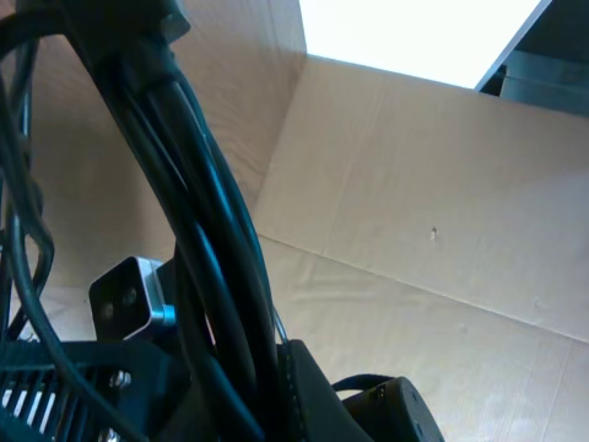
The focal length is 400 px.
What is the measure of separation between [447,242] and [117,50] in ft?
2.73

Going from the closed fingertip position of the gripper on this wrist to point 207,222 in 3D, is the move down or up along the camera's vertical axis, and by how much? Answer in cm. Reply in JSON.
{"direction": "up", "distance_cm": 3.3}

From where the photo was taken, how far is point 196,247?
0.248 ft

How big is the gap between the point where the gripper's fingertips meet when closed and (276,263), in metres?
0.77

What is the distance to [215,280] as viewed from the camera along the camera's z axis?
76 millimetres

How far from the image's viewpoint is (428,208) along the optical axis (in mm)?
839

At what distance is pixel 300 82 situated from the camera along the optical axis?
891 mm

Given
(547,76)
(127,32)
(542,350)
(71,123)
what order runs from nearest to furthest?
(127,32) → (71,123) → (542,350) → (547,76)

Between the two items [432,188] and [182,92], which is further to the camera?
[432,188]

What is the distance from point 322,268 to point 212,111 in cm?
45.2

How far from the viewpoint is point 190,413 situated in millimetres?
61

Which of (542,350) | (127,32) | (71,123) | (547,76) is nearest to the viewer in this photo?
(127,32)

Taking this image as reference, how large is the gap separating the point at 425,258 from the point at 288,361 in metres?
0.80

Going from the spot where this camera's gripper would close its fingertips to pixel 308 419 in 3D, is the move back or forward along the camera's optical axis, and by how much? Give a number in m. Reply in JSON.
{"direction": "back", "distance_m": 0.034}

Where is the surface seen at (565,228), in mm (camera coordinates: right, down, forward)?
(520, 16, 810)

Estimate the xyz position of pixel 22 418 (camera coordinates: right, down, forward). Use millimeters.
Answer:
(-86, 62, 118)

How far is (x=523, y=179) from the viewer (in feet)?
2.71

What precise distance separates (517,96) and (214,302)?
96.2cm

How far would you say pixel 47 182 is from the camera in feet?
0.87

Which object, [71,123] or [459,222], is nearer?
[71,123]

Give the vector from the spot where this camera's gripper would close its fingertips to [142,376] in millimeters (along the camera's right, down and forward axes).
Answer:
(-50, 27, 56)

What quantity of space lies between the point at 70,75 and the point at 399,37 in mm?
671

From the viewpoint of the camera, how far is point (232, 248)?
78 mm

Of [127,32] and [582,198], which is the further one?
[582,198]

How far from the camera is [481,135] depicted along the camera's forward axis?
2.763 ft

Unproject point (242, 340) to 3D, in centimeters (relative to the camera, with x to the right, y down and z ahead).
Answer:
(-1.0, 2.4, 7.8)

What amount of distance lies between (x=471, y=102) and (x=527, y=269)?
0.35 metres
